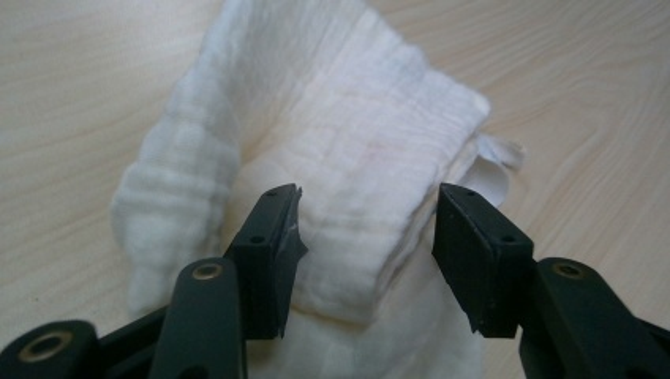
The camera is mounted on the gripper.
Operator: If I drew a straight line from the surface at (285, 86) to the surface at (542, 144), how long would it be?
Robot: 0.145 m
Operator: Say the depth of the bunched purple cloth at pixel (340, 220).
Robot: not in the image
